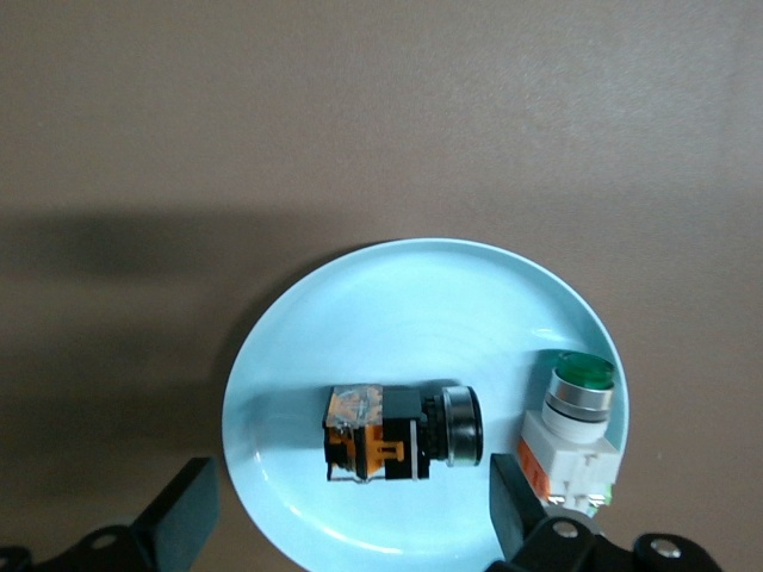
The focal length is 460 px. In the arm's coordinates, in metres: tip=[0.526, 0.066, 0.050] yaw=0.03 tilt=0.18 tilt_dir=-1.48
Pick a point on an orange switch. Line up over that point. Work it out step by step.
Orange switch: at (399, 431)
Where the gripper would land: (359, 422)
Offset right in the image ≈ 0.017 m
Offset up in the image ≈ -0.004 m
Image right, in the arm's axes = (cos(yaw), sin(yaw)) = (cos(0.03), sin(0.03)) = (1.000, 0.030)
Image up, in the arm's axes = (-sin(yaw), cos(yaw)) = (-0.030, 1.000)
Move = offset right × image right + offset up × image up = 0.017 × (1.000, 0.030) + (-0.004) × (-0.030, 1.000) = (0.017, -0.003) m
Goal = tip + move = (0.526, 0.066) + (0.017, -0.003) = (0.543, 0.063) m
Distance to move = √(0.017² + (-0.003)²) = 0.017 m
Lined up to begin with (within 0.02 m)? 0.017 < 0.02, so yes
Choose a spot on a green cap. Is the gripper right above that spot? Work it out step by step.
Green cap: at (574, 436)
Where the gripper would land: (359, 422)
Offset right in the image ≈ 0.092 m
Offset up in the image ≈ -0.011 m
Image right, in the arm's axes = (cos(yaw), sin(yaw)) = (cos(0.03), sin(0.03)) = (1.000, 0.030)
Image up, in the arm's axes = (-sin(yaw), cos(yaw)) = (-0.030, 1.000)
Move = offset right × image right + offset up × image up = 0.092 × (1.000, 0.030) + (-0.011) × (-0.030, 1.000) = (0.092, -0.008) m
Goal = tip + move = (0.526, 0.066) + (0.092, -0.008) = (0.618, 0.058) m
Distance to move = √(0.092² + (-0.008)²) = 0.092 m
Lined up (within 0.02 m)? 0.092 ≥ 0.02, so no
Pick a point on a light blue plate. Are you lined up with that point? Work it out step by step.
Light blue plate: at (404, 299)
Where the gripper would land: (359, 422)
Offset right in the image ≈ 0.020 m
Offset up in the image ≈ 0.044 m
Image right, in the arm's axes = (cos(yaw), sin(yaw)) = (cos(0.03), sin(0.03)) = (1.000, 0.030)
Image up, in the arm's axes = (-sin(yaw), cos(yaw)) = (-0.030, 1.000)
Move = offset right × image right + offset up × image up = 0.020 × (1.000, 0.030) + 0.044 × (-0.030, 1.000) = (0.019, 0.045) m
Goal = tip + move = (0.526, 0.066) + (0.019, 0.045) = (0.545, 0.111) m
Distance to move = √(0.019² + 0.045²) = 0.049 m
Lined up (within 0.02 m)? 0.049 ≥ 0.02, so no
